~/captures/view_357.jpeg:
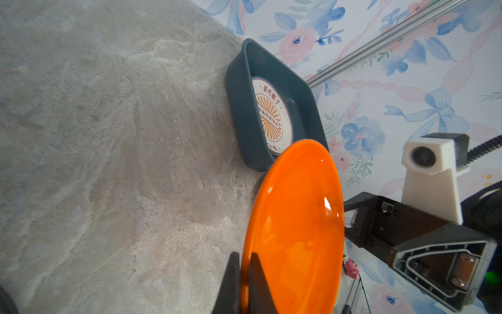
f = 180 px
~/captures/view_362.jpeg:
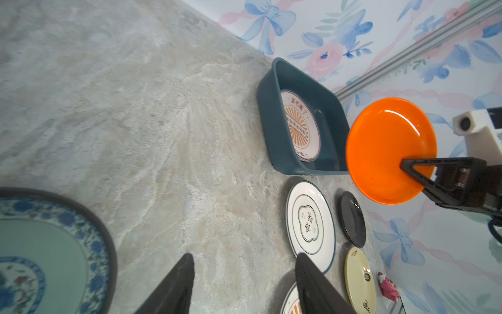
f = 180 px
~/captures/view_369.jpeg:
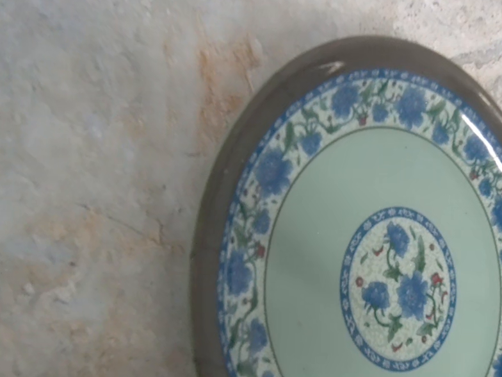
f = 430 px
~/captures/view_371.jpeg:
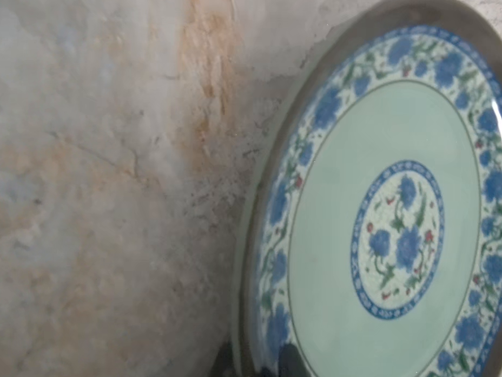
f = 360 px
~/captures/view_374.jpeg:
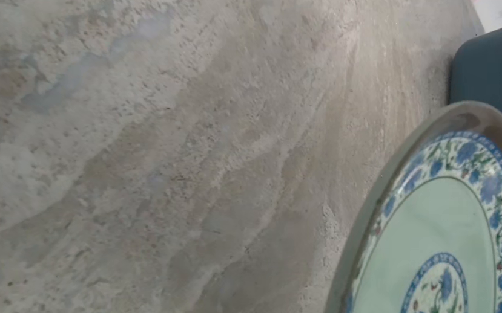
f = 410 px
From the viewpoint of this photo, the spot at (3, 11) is 13.3 centimeters away.
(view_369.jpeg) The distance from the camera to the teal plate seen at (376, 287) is 13.7 centimeters.
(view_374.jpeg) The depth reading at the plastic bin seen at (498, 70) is 33.9 centimeters.
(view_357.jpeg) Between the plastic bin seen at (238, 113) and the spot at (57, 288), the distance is 28.7 centimeters.
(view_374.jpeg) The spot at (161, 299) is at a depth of 15.7 centimeters.
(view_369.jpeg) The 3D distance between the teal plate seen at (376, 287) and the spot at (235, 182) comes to 6.0 centimeters.
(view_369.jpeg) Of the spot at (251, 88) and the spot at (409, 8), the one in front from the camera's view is the spot at (251, 88).
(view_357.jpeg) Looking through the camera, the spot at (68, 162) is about 16.0 centimeters away.
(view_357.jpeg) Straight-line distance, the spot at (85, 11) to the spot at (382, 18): 73.4 centimeters.
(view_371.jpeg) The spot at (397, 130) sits 11.9 centimeters from the camera.
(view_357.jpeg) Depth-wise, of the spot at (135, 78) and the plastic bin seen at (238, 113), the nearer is the spot at (135, 78).
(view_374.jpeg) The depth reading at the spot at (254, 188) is 19.4 centimeters.
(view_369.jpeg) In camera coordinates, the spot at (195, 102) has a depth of 13.0 centimeters.
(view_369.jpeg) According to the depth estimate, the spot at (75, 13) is 12.3 centimeters from the camera.
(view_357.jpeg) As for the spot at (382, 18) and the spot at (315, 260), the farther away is the spot at (382, 18).
